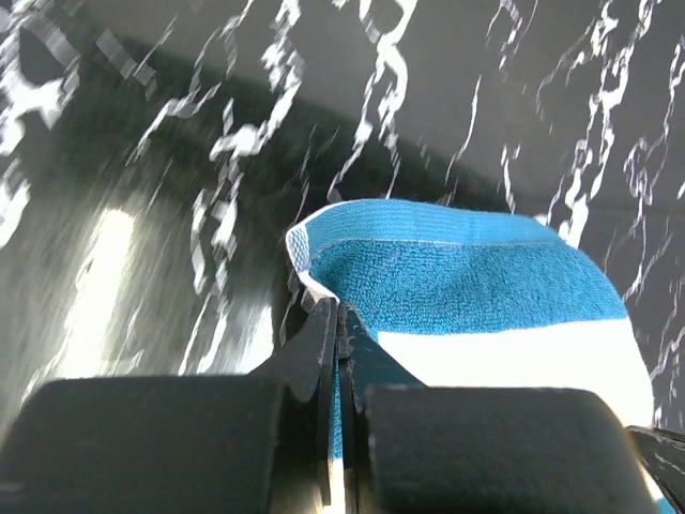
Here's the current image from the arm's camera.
Please tell me whether the spot at (162, 171) or the spot at (546, 88) is farther from the camera.
Options: the spot at (162, 171) | the spot at (546, 88)
Answer: the spot at (546, 88)
From the camera's viewpoint, is the spot at (180, 270) closer in than the spot at (568, 119)?
Options: No | Yes
Answer: Yes
Compute the depth of the spot at (196, 222) in camera coordinates.
Options: 7.5 inches | 4.5 inches
Answer: 7.5 inches
From this vantage point, how far off is the spot at (507, 109)?
Options: 4.2 inches | 8.6 inches | 36.3 inches | 17.7 inches
Answer: 8.6 inches
What's the z-distance of the spot at (489, 58) from the camera?
Options: 1.1 inches | 2.2 inches | 8.3 inches | 4.3 inches
Answer: 8.3 inches
Checking: how far is the spot at (568, 119) from the spot at (489, 58)?
Options: 10.5 inches | 2.3 inches | 4.9 inches
Answer: 2.3 inches
